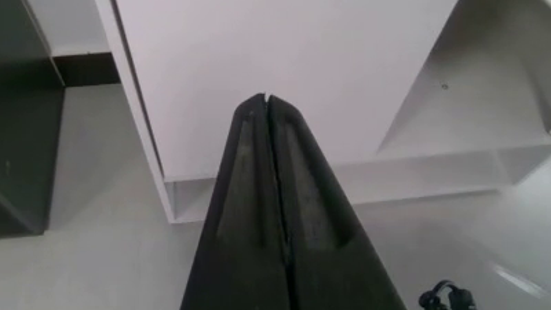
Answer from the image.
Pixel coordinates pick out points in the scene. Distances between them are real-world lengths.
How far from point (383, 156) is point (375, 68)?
Around 17.0 cm.
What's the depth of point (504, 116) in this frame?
The camera is 56.5 cm from point (504, 116).
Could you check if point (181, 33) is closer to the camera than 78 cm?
yes
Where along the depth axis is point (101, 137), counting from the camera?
Roughly 66.0 cm from the viewpoint.
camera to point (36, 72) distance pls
Its depth is about 58.7 cm.
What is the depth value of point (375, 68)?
Maybe 38.4 cm.
